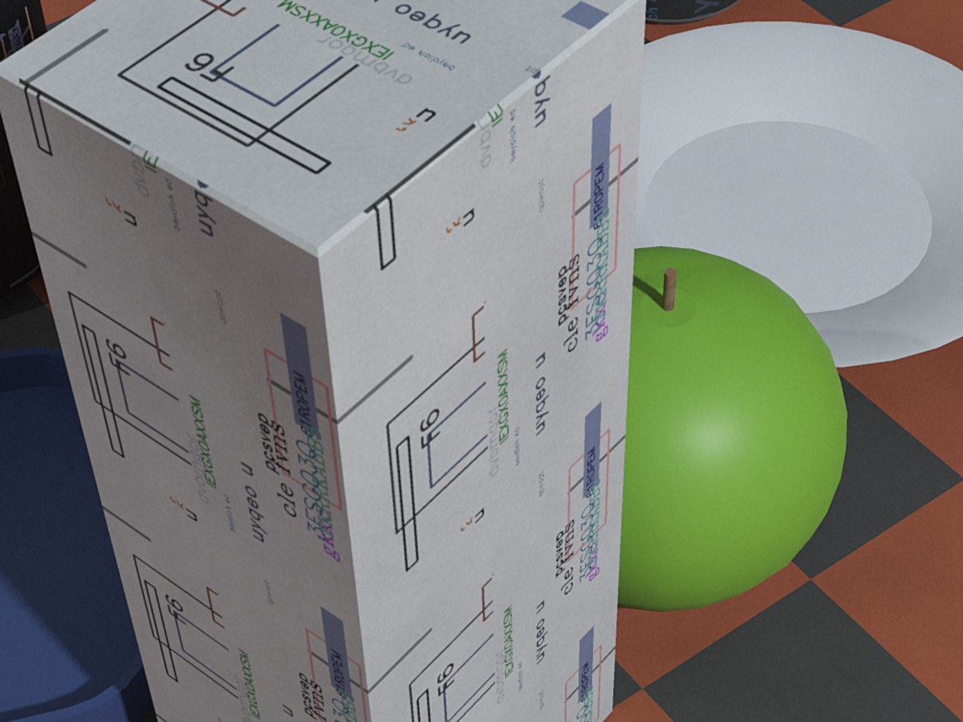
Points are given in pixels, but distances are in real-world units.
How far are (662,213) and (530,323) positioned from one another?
0.231 m

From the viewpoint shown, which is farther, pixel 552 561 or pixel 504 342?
pixel 552 561

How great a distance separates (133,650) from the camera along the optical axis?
1.431ft

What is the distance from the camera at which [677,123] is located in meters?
0.553

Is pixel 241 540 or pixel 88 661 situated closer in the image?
pixel 241 540

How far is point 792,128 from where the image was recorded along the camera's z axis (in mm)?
555

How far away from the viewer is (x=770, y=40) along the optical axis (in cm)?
56.6

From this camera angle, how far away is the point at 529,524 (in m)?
0.342

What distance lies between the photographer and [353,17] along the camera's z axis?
28.4 cm

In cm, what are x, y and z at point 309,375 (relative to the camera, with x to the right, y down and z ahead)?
(-2.4, 0.2, 27.0)

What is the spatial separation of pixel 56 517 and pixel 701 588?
0.158 metres

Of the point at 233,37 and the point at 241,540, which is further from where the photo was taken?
the point at 241,540

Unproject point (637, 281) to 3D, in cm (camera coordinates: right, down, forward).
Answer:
(3.3, -1.7, 41.2)

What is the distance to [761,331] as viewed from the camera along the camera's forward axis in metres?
0.405

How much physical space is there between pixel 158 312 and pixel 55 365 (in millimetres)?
206

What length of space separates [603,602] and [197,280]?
0.145 meters

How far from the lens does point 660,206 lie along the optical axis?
533 millimetres
